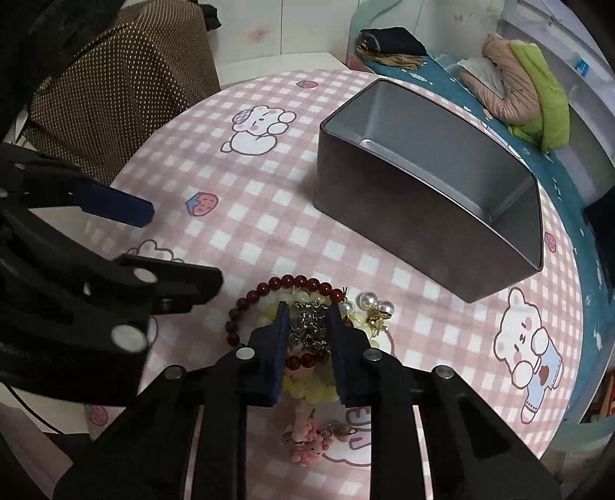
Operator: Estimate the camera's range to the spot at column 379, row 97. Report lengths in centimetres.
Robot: It's roughly 14.8 centimetres from the lens.
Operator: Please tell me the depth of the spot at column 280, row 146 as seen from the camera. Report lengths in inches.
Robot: Somewhere near 7.5 inches.
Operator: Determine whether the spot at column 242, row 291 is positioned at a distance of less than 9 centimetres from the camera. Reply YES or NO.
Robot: NO
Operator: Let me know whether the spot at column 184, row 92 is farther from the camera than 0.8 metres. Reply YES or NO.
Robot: NO
